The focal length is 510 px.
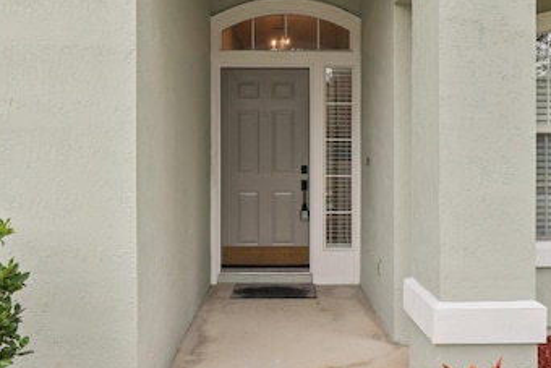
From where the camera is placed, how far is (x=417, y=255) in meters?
3.12

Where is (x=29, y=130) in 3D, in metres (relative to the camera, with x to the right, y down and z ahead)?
(-1.33, -0.29, 2.72)

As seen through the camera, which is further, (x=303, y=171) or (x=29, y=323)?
(x=303, y=171)

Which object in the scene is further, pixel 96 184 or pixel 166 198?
pixel 166 198

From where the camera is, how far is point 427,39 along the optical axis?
287cm

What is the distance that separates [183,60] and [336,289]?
108 inches

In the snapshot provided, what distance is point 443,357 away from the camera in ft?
8.98

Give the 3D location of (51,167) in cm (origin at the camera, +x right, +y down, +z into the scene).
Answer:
(-121, -9, 272)

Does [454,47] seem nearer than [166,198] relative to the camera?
Yes

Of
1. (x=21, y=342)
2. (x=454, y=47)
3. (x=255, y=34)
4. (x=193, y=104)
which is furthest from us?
(x=255, y=34)

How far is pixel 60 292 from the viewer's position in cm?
273

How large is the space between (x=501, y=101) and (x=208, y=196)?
3201 millimetres

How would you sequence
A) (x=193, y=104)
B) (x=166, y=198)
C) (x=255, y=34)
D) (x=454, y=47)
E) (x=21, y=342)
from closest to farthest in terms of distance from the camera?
(x=21, y=342) < (x=454, y=47) < (x=166, y=198) < (x=193, y=104) < (x=255, y=34)

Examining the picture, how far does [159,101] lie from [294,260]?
2.95 m

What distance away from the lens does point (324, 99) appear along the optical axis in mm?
5353

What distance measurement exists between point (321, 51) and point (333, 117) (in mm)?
719

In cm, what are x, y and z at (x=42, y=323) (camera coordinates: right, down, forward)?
(-125, 74, 274)

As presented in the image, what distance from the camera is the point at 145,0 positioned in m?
2.82

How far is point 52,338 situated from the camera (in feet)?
8.99

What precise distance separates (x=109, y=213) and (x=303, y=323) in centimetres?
207

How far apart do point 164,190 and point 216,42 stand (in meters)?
2.53

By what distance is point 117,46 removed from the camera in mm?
2687

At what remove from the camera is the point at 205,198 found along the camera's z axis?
5013 millimetres
